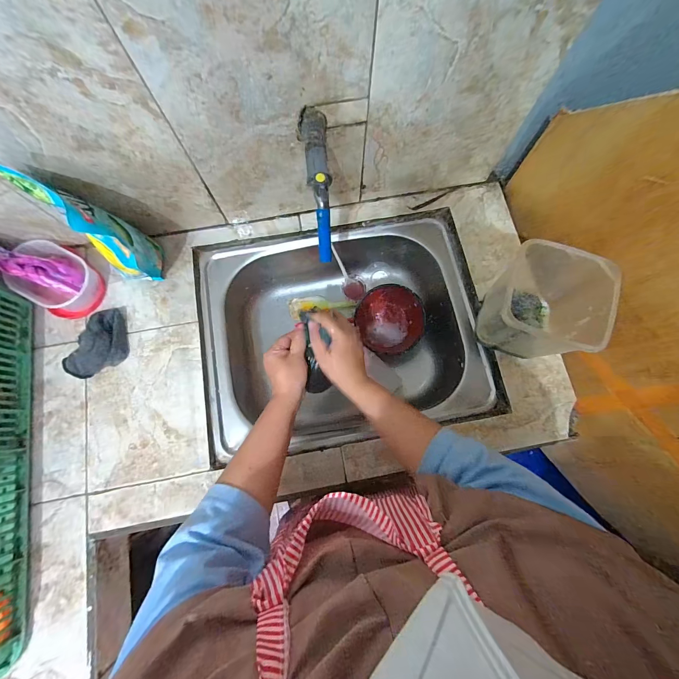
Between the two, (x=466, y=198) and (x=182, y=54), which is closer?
(x=182, y=54)

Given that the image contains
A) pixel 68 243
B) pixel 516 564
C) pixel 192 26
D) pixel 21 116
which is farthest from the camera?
pixel 68 243

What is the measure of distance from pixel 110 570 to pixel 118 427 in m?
0.222

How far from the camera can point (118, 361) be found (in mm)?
538

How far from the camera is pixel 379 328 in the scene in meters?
0.693

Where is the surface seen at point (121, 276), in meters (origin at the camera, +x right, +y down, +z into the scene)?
(-0.391, -0.113, 0.566)

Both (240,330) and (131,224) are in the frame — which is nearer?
(131,224)

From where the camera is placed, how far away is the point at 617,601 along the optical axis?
177 millimetres

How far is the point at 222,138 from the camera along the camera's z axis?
415mm

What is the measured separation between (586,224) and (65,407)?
2.971 ft

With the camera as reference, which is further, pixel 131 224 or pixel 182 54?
pixel 131 224

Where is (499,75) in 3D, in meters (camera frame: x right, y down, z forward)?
(0.203, -0.336, 0.402)

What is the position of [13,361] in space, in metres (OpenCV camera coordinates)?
(-0.530, 0.036, 0.514)

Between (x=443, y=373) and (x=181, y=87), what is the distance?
57.4 centimetres

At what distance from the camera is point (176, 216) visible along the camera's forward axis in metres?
0.551

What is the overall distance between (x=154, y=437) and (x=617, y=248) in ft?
2.606

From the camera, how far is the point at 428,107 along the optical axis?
1.410 feet

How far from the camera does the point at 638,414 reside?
0.648 metres

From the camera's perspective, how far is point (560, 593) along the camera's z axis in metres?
0.196

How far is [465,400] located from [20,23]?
2.208 feet

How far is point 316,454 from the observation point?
0.503 meters

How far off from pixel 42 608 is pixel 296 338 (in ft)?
1.735

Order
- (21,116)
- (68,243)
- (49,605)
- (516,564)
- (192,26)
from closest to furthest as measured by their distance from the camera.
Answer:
(516,564) < (192,26) < (21,116) < (49,605) < (68,243)
